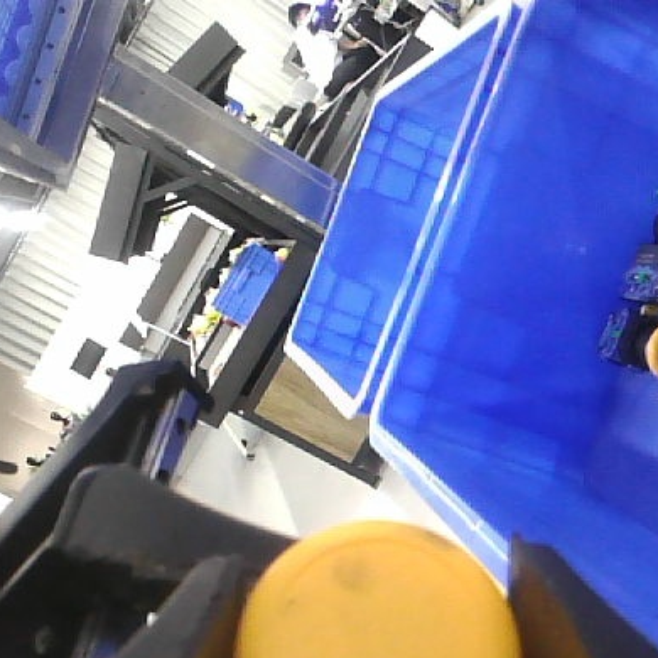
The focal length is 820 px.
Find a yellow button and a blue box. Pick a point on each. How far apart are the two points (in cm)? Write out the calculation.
Yellow button: at (378, 650), depth ~ 10.2 cm
Blue box: at (424, 118), depth ~ 90.4 cm
Gap across the image ~ 33.0 cm
Depth gap = 90.4 - 10.2 = 80.2 cm
Straight-line distance = sqrt(gap across the image**2 + depth gap**2) = sqrt(33.0**2 + 80.2**2) = 86.7 cm
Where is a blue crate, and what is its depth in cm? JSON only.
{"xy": [623, 100], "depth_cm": 54.5}
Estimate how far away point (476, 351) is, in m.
0.569
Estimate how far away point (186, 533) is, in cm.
17.2
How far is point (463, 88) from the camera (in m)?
0.766
